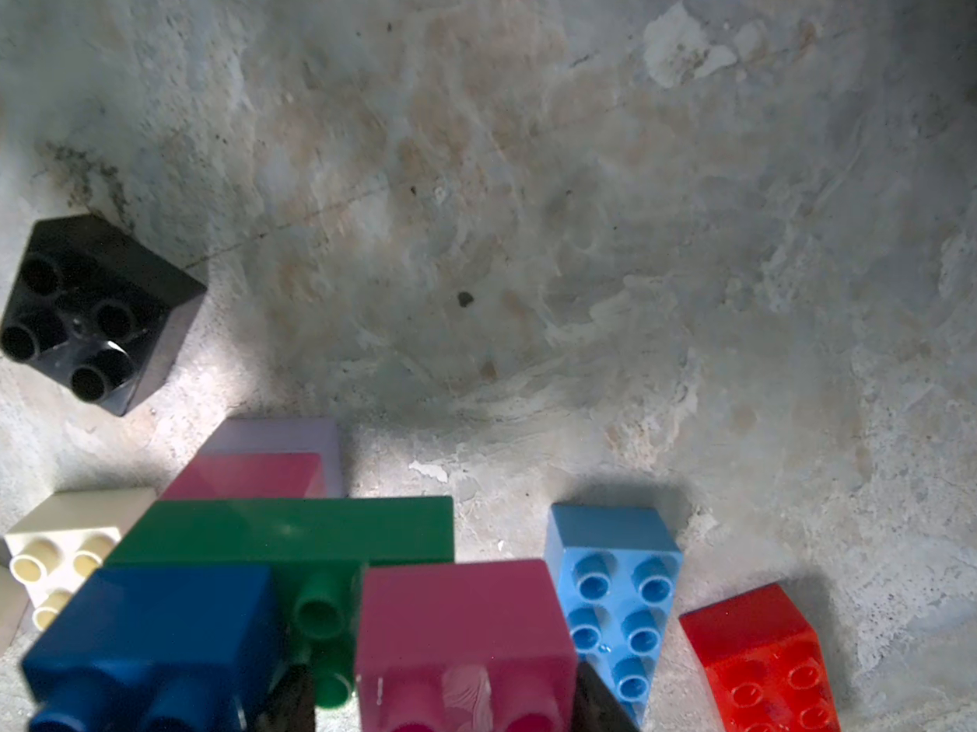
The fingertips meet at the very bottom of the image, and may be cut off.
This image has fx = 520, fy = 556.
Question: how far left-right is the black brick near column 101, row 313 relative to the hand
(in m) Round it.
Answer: It's 0.07 metres left.

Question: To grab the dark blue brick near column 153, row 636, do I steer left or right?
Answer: Confirmed: left.

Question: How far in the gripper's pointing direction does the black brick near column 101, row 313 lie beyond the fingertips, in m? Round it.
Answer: 0.04 metres in the pointing direction.

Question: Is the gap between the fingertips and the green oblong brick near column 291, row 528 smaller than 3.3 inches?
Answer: Yes

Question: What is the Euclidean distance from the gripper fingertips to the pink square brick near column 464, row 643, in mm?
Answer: roughly 28 millimetres

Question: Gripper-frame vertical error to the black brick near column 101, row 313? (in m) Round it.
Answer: The gripper should go 0.05 metres up.

